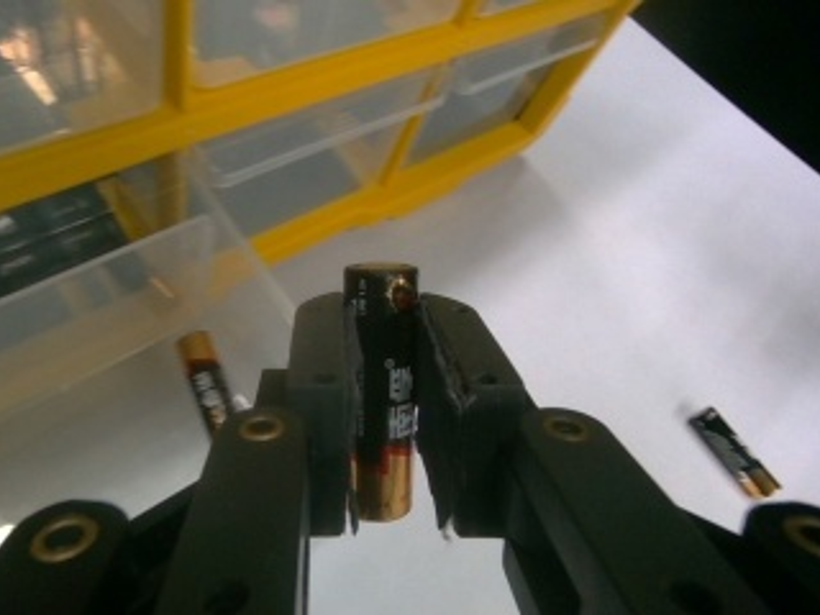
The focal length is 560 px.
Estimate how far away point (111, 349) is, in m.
0.219
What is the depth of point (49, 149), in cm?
14.4
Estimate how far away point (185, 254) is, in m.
0.184
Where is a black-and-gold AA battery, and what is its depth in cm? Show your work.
Pixel: (377, 283)
Edge pixels: (380, 265), (380, 518)
Size in the image = 518 - 265 = 253 px
True size ≈ 4.3 cm
Distance = focal length * true size / size in the image = 560 * 4.3 / 253 = 9.5 cm
